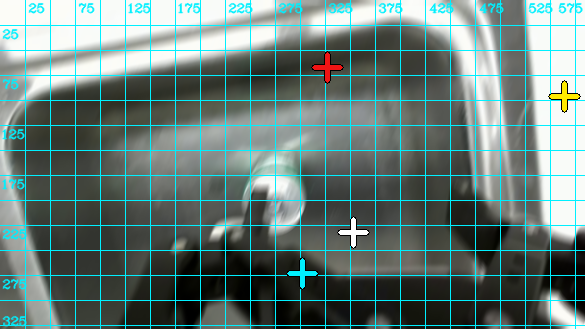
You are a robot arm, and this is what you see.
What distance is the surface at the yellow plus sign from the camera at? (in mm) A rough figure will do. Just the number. 266
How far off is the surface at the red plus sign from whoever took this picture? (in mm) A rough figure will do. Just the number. 339
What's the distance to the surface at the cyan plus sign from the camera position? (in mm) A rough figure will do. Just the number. 89
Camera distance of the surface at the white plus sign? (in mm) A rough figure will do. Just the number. 370
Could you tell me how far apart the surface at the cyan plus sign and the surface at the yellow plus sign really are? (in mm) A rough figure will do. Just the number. 288
